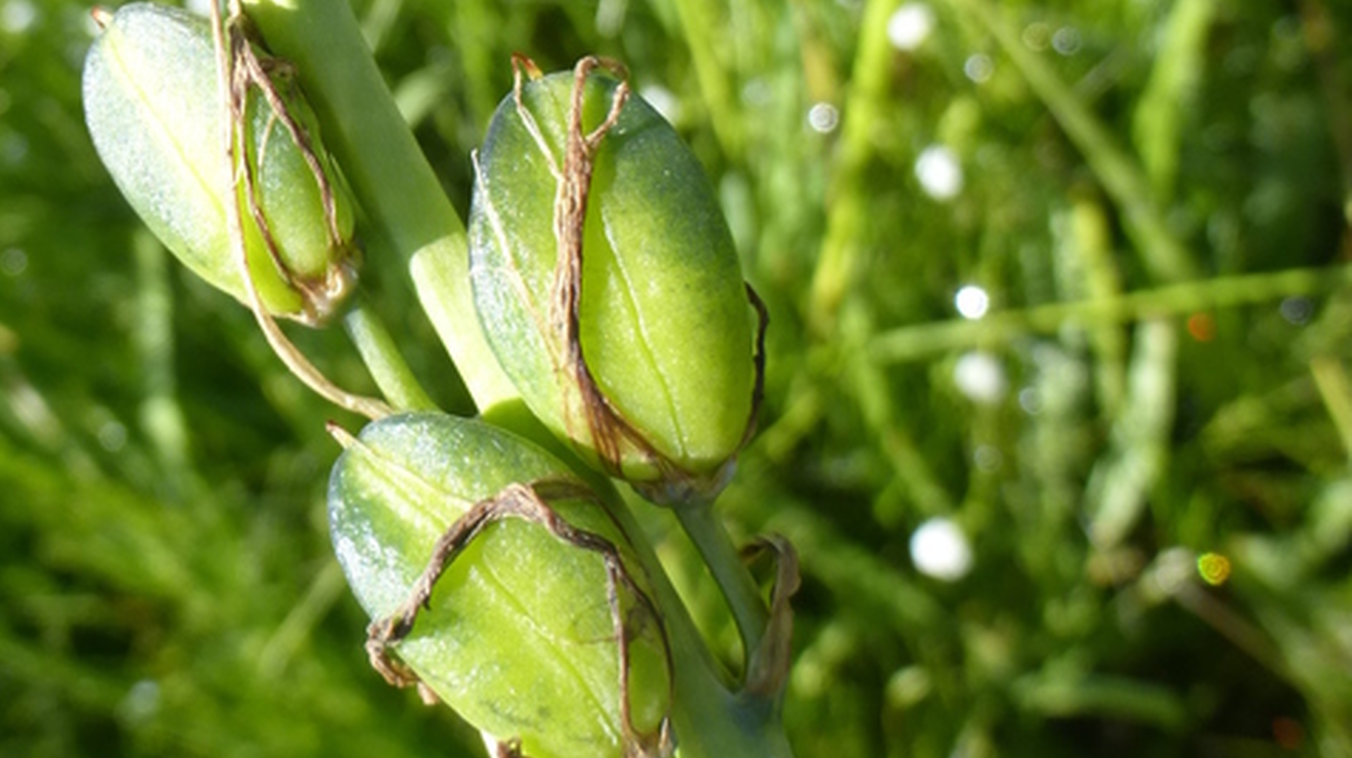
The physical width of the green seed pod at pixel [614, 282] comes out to 0.9 cm.
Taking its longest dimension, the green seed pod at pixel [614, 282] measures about 1.6 cm.
